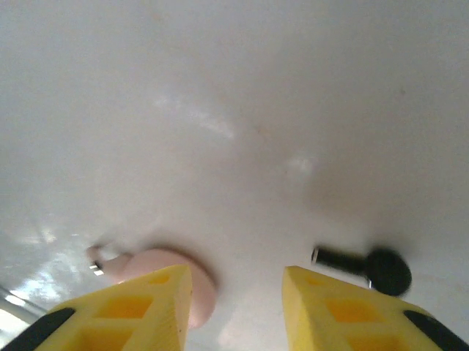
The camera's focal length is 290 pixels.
Question: To line the gripper up with the pink case at pixel (202, 291) along the image's horizontal axis, should it move left or right?
[A] right
[B] left
Answer: B

Question: In this wrist-camera shot, is the pink case at pixel (202, 291) to the right or the left of the black earbud?
[A] right
[B] left
Answer: B

